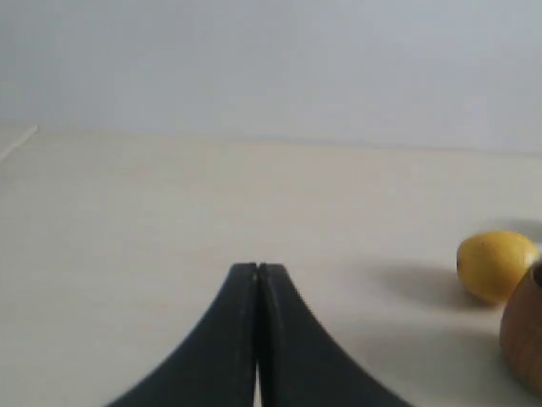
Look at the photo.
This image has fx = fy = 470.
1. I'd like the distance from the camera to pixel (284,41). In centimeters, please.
61.2 cm
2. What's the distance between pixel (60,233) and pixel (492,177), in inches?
21.0 in
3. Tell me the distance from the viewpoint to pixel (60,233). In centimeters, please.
48.2 cm
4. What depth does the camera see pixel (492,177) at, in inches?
24.7 in
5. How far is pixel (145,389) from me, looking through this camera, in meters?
0.066 m
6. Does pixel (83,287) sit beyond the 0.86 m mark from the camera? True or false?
false
